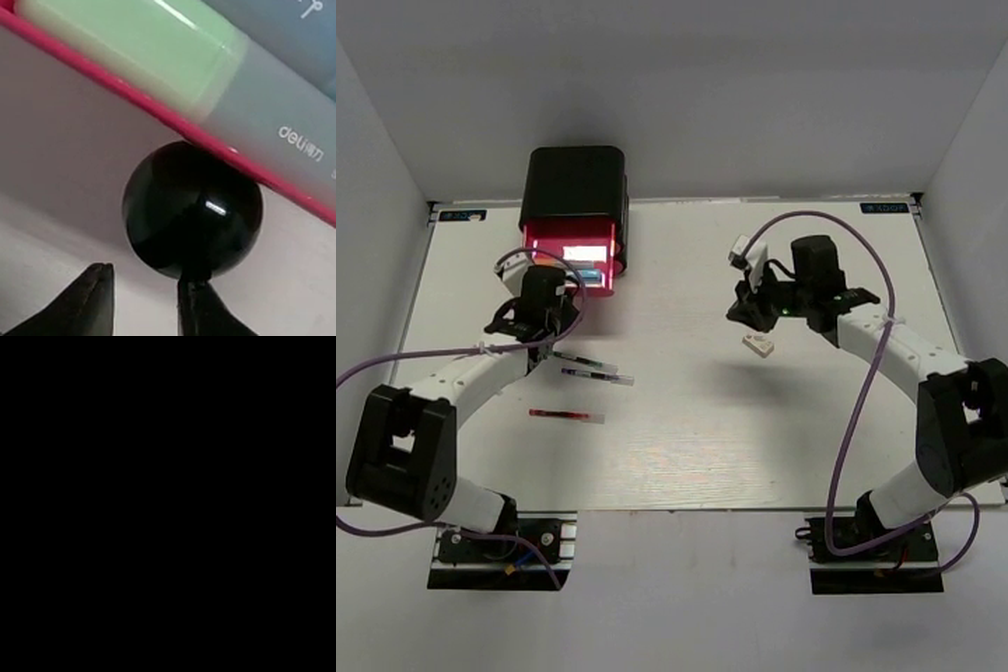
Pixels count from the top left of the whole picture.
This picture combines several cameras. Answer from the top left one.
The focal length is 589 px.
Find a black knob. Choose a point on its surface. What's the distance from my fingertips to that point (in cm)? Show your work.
Where the fingertips would meet: at (143, 279), depth ~ 14.9 cm
Black knob: at (192, 212), depth ~ 13.4 cm
Forward = object depth - fingertip depth = 13.4 - 14.9 = -1.5 cm
Right of the fingertips ~ 1.1 cm
Down from the fingertips ~ -1.7 cm
Straight-line distance = sqrt(forward**2 + right**2 + down**2) = sqrt((-1.5)**2 + 1.1**2 + (-1.7)**2) = 2.5 cm
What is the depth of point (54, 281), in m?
0.23
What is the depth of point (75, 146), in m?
0.23
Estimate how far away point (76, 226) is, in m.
0.23
